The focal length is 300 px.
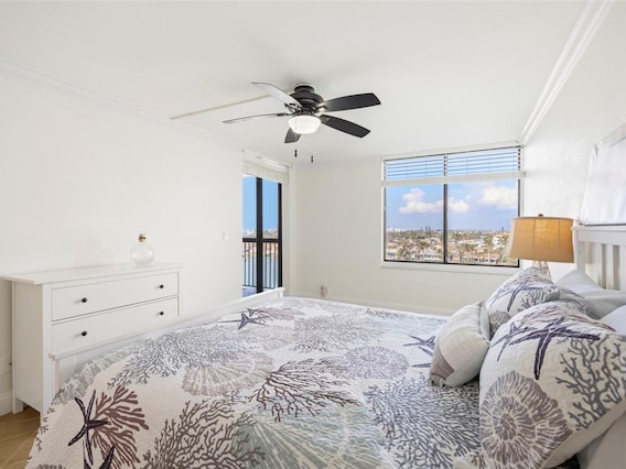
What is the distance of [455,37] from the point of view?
179cm

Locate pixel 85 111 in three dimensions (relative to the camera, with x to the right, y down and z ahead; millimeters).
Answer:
(-1866, -1010, 2541)

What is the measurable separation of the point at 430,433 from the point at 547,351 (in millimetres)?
420

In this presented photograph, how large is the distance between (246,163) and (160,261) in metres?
1.80

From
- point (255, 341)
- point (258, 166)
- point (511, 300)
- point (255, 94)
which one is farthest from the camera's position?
point (258, 166)

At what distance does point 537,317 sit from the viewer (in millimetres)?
890

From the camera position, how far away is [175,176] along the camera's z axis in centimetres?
329

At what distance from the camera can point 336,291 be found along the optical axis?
485 centimetres

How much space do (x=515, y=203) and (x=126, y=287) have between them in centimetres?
434

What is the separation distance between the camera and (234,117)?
304 centimetres

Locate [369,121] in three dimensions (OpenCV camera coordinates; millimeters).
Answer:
(595, -1175, 3135)

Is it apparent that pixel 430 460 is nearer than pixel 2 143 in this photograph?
Yes

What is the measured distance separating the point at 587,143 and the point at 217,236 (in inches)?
138

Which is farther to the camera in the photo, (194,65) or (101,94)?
(101,94)

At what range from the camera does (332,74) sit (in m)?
2.18

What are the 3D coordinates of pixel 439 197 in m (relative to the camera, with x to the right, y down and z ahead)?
(1.79, -0.52, 4.25)

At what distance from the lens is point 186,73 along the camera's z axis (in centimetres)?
223

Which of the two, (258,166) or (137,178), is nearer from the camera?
(137,178)

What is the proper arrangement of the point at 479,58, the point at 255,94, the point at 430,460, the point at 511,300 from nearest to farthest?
the point at 430,460, the point at 511,300, the point at 479,58, the point at 255,94

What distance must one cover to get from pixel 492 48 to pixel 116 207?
3.17m

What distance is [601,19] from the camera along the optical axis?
152cm

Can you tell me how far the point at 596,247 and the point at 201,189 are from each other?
11.4ft

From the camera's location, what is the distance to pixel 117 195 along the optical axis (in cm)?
278
